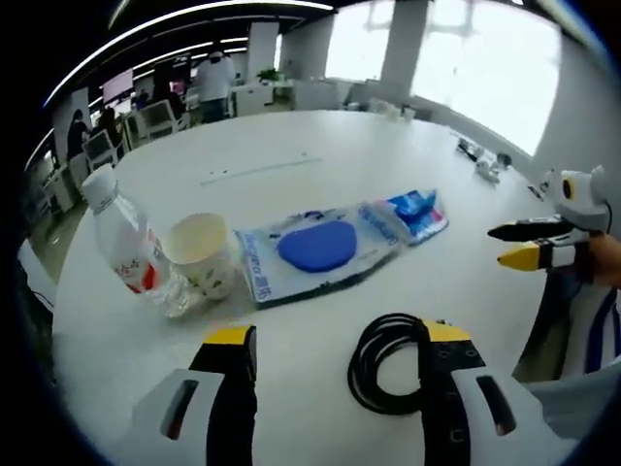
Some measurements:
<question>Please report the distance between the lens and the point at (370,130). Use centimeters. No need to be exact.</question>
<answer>74 cm.</answer>
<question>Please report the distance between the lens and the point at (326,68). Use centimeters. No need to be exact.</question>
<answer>315 cm.</answer>
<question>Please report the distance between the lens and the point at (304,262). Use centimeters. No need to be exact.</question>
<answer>24 cm.</answer>
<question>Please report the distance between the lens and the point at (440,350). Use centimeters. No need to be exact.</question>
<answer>8 cm.</answer>
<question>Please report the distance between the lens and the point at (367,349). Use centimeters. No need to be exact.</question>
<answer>18 cm.</answer>
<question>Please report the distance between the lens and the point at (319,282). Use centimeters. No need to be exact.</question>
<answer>23 cm.</answer>
